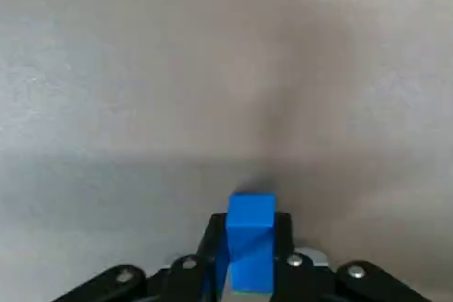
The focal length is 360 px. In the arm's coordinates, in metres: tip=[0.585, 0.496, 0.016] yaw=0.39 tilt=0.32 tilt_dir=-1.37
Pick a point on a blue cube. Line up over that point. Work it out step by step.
Blue cube: pixel (250, 239)
Spot straight below the gripper: (253, 228)
Offset right in the picture ~ 0.001 m
Offset up in the picture ~ 0.008 m (as if seen from straight overhead; perspective puts the point's pixel below the landing spot)
Picture right, in the arm's axes = (cos(yaw), sin(yaw)) = (cos(0.39), sin(0.39)) = (0.925, 0.380)
Picture up, in the arm's axes = (-sin(yaw), cos(yaw)) = (-0.380, 0.925)
Move = offset right * picture right + offset up * picture up = 0.001 * (0.925, 0.380) + 0.008 * (-0.380, 0.925) = (-0.002, 0.008) m
Goal = tip + move = (0.585, 0.496) + (-0.002, 0.008) = (0.583, 0.504) m
Distance to move = sqrt((-0.002)**2 + 0.008**2) = 0.008 m
Lined up before the move (within 0.02 m)? 0.008 < 0.02, so yes
